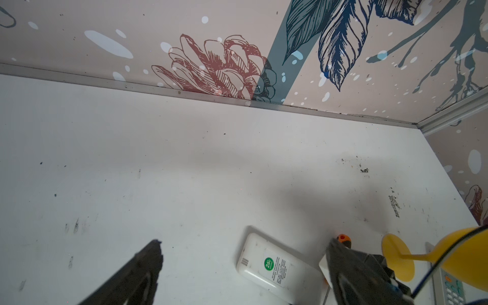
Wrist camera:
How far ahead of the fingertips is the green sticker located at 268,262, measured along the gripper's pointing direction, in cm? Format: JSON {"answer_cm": 9.2}
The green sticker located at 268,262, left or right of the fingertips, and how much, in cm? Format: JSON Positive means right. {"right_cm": 3.9}
